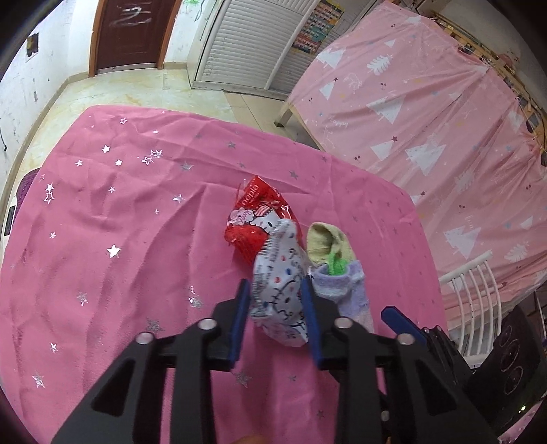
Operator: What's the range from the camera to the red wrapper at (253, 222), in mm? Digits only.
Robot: 151
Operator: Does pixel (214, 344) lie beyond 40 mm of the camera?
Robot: Yes
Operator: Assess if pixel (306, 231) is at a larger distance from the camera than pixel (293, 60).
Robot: No
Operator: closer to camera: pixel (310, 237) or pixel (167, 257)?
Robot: pixel (167, 257)
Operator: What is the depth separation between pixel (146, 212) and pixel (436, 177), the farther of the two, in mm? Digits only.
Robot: 690
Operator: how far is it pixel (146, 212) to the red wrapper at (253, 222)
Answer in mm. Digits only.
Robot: 85
